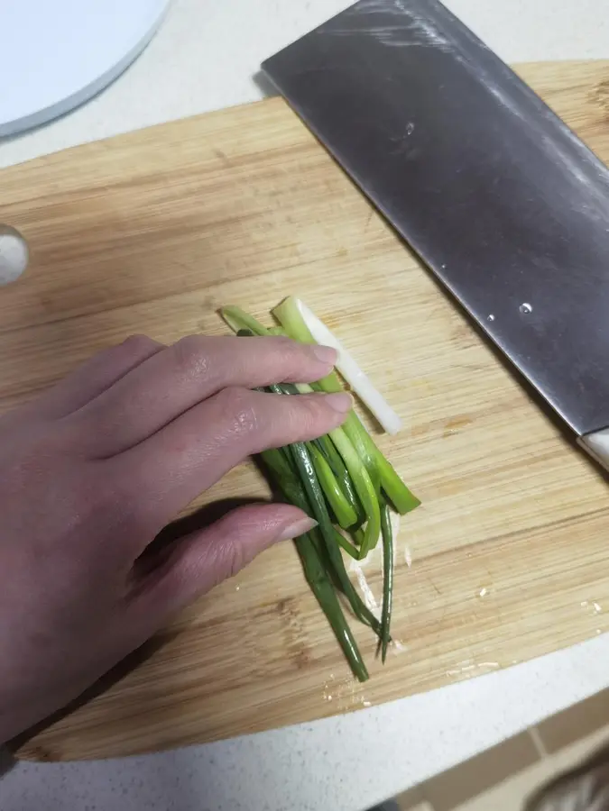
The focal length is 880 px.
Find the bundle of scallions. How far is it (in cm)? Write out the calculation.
Location: (337, 483)
Edge pixels: (297, 299), (364, 680)
Apparent span = sqrt((364 - 297)^2 + (680 - 299)^2) = 387 px
True span ≈ 13.7 cm
Distance from the camera = focal length * true span / apparent span = 880 * 13.7 / 387 = 31.2 cm
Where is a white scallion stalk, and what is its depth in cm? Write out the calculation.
Location: (352, 372)
Edge pixels: (296, 298), (397, 432)
Apparent span = sqrt((397 - 296)^2 + (432 - 298)^2) = 168 px
True span ≈ 6.3 cm
Distance from the camera = focal length * true span / apparent span = 880 * 6.3 / 168 = 33.0 cm
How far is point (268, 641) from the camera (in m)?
0.30
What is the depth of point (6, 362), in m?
0.33
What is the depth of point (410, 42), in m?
0.37
